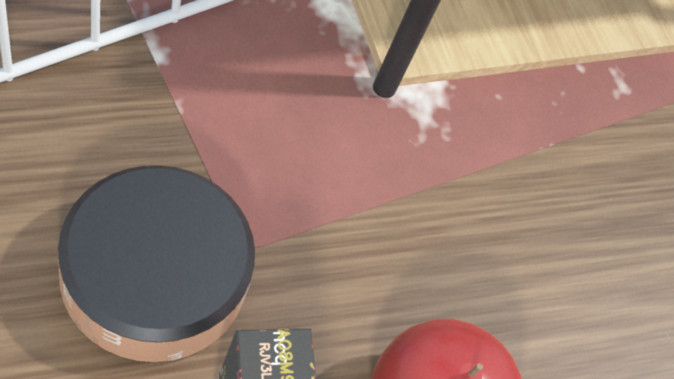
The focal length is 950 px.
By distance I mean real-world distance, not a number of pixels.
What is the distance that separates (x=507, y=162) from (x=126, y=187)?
0.212 m

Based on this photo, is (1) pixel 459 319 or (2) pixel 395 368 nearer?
(2) pixel 395 368

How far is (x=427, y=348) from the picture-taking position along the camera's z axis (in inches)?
15.52

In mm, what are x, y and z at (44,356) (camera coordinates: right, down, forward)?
(-127, 72, 414)

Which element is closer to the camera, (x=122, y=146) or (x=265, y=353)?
(x=265, y=353)

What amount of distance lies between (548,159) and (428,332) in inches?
6.60

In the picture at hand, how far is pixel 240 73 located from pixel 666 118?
254 millimetres

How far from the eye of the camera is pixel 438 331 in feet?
1.317

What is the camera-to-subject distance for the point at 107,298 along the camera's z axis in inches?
15.59

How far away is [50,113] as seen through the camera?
0.471 metres

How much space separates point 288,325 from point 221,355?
35mm

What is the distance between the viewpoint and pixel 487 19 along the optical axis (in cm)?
55.8

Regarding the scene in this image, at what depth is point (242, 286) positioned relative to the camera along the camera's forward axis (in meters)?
0.414

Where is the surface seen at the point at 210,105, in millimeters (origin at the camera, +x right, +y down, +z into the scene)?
(-66, -44, 495)

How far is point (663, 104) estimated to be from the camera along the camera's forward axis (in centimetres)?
56.8

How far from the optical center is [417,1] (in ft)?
1.500

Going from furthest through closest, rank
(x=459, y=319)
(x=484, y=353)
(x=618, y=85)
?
(x=618, y=85)
(x=459, y=319)
(x=484, y=353)
